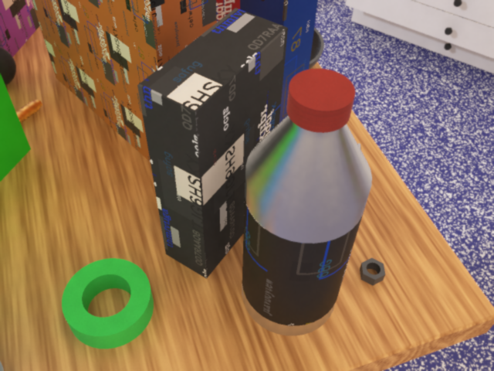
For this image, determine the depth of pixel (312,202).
257 millimetres

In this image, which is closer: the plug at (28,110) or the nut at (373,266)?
the nut

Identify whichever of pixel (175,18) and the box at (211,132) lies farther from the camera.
pixel (175,18)

